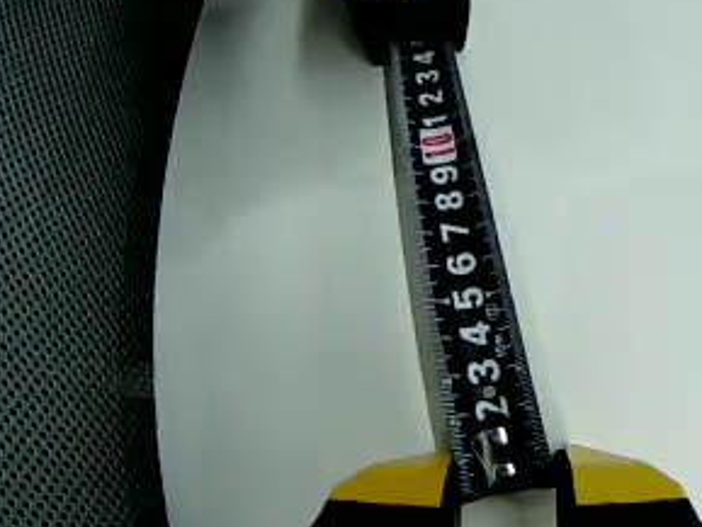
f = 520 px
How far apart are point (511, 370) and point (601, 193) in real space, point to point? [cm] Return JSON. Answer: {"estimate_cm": 6.4}
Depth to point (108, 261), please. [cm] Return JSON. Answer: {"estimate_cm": 19.3}
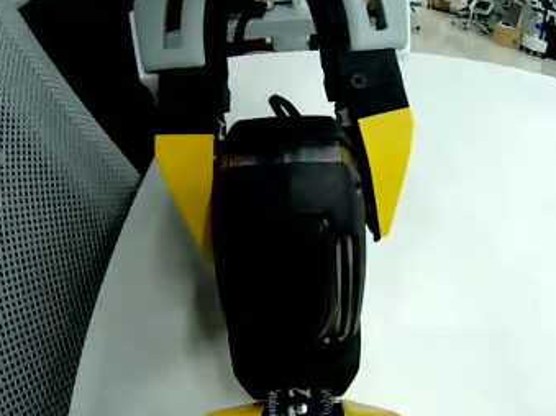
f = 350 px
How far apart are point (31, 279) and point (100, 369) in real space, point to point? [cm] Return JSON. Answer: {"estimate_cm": 6.6}
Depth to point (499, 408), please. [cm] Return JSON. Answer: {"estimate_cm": 10.4}
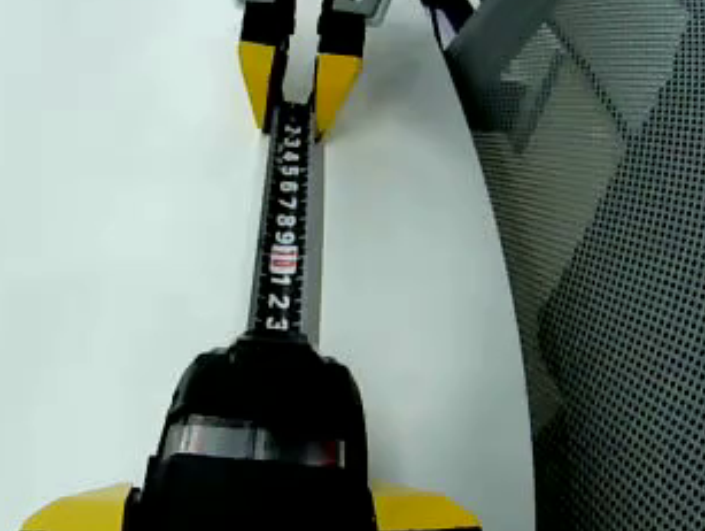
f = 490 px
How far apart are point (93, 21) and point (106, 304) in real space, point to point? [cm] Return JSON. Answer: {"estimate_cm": 27.0}
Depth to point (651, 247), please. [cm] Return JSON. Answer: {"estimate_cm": 18.4}
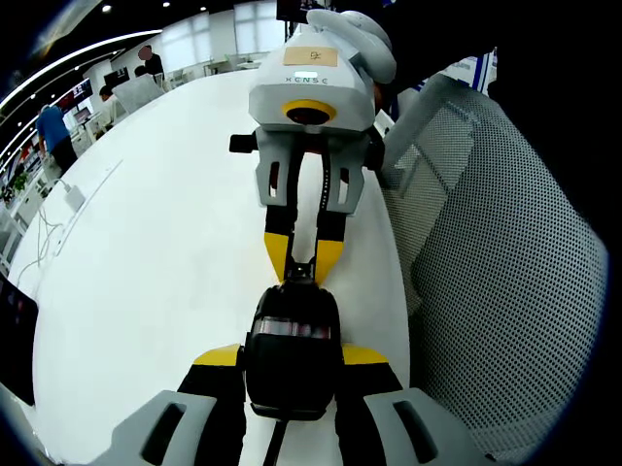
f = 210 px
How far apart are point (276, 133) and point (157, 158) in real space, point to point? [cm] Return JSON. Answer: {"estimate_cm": 34.6}
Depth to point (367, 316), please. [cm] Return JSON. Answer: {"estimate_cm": 16.9}
